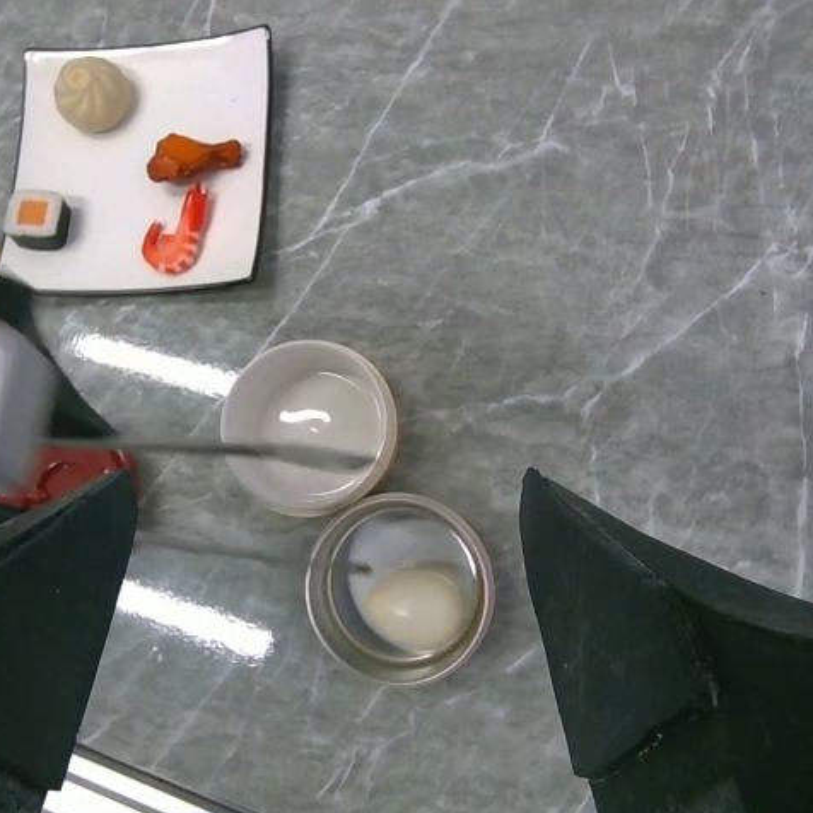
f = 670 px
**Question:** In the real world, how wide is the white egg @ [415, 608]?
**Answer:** I'd say 5.9 centimeters.

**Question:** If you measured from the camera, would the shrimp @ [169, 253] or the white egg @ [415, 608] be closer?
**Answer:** the white egg

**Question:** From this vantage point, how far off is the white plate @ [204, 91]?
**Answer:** That's 53.6 centimeters.

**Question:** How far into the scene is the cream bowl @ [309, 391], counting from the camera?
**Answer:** Looks like 47.3 centimeters.

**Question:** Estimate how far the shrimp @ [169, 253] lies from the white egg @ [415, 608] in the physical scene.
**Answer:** Somewhere around 31.1 centimeters.

